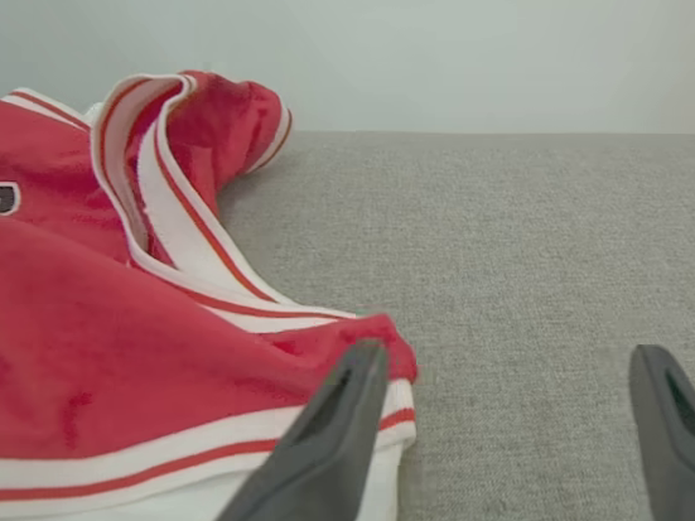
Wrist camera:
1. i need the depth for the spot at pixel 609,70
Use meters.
0.535
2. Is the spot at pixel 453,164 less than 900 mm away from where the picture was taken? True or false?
True.
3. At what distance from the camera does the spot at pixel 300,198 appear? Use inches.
12.2
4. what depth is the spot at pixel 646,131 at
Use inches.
22.2
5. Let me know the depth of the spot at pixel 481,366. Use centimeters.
20.6
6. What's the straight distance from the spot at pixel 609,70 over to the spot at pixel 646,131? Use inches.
3.0
